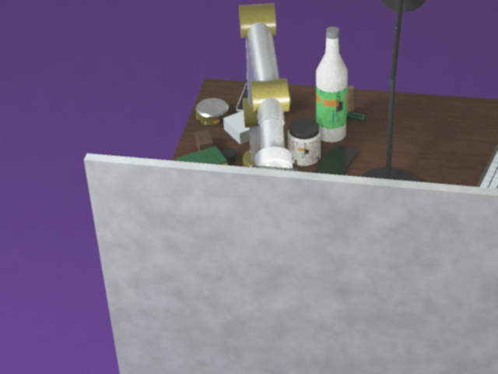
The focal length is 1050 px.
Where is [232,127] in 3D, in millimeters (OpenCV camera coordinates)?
(-42, -151, 2654)

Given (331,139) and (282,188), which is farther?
(331,139)

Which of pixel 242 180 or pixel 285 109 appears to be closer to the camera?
pixel 242 180

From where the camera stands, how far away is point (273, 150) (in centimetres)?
209.3

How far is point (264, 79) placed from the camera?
7.188 feet

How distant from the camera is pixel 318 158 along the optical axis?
257.2 cm

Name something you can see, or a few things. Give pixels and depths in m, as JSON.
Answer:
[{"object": "cap", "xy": [229, 154], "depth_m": 2.586}, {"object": "block", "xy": [203, 139], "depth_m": 2.602}]

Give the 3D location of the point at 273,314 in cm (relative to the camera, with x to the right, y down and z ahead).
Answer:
(5.0, 26.0, 214.5)

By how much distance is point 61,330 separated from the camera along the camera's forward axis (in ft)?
11.398

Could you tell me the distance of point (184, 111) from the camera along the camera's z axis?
4.451m

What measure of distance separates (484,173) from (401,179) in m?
0.200

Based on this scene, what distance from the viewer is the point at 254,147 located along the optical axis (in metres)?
2.506

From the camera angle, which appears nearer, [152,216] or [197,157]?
[152,216]

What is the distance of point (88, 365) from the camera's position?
10.996 ft

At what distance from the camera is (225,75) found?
4.660 m

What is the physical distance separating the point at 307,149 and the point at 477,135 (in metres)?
0.449

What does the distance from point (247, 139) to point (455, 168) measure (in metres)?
0.523

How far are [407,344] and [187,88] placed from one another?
8.669 feet
